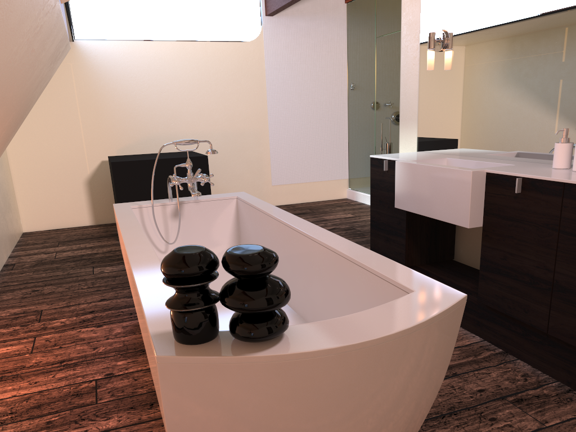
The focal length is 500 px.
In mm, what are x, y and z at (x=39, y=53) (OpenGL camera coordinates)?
(-1034, 757, -2070)

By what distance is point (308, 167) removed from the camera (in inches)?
249

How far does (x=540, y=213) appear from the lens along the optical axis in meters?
2.01

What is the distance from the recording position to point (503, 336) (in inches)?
92.7

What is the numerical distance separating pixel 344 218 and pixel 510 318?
3171 millimetres

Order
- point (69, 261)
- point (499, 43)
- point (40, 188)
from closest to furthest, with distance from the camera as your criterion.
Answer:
point (499, 43) → point (69, 261) → point (40, 188)

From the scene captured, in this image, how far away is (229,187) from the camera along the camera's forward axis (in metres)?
6.01

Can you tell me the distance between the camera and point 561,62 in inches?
88.6

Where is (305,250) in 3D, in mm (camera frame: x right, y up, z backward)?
(71, -61, -2066)

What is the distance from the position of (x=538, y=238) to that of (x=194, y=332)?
1577 mm

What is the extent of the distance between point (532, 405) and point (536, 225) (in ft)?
2.35

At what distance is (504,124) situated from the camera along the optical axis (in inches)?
102

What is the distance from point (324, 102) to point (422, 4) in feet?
10.3

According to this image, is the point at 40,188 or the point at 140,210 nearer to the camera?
the point at 140,210

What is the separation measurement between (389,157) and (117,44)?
3644mm

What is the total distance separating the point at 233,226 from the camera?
9.95 ft

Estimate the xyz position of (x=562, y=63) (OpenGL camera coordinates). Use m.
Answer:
(1.24, 0.77, -2.24)

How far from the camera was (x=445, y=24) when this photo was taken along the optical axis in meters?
2.93

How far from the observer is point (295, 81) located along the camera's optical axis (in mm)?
6017

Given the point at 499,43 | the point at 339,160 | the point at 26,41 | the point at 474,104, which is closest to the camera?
the point at 26,41

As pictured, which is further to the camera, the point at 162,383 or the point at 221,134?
the point at 221,134

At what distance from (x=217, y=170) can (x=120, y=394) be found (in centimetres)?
405

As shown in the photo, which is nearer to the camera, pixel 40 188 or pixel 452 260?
pixel 452 260
